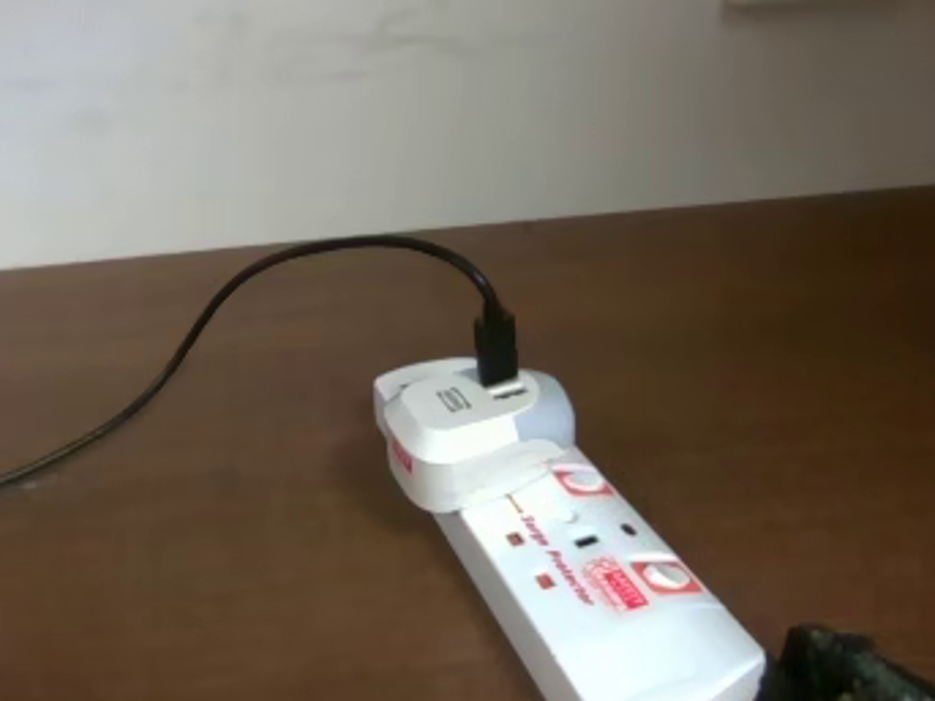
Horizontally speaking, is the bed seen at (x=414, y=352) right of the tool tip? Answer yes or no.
Not visible

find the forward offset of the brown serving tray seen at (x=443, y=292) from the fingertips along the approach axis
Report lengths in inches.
No brown serving tray in this image

